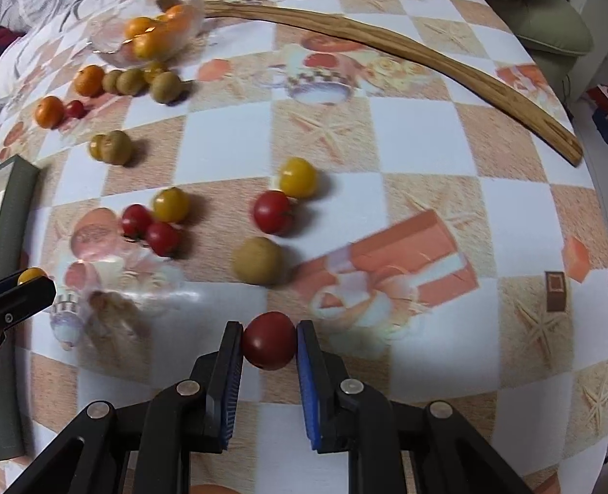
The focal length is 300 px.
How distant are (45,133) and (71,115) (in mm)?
60

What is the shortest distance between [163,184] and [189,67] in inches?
4.90

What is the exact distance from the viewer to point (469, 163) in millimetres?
167

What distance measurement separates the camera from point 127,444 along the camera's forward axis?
56 millimetres

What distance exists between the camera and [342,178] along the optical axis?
17.1 centimetres

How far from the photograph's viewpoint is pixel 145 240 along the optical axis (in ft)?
0.558

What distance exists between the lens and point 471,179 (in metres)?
0.164

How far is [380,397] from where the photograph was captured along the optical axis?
7.4cm

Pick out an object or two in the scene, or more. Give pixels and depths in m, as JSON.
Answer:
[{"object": "checkered table", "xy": [421, 128], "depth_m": 0.177}, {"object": "red tomato", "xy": [269, 340], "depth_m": 0.110}]

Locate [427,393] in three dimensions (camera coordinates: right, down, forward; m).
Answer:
(0.066, 0.075, 0.133)

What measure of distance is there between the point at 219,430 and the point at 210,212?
0.133m

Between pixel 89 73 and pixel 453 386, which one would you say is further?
pixel 89 73

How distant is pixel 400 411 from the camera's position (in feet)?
0.243

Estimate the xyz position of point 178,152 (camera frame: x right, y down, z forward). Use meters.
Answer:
(-0.086, -0.067, 0.189)

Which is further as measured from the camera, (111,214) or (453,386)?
(111,214)

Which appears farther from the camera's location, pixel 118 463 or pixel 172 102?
pixel 172 102

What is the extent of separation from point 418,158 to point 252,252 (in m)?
0.117

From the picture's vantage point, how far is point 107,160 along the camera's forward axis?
17.6 cm
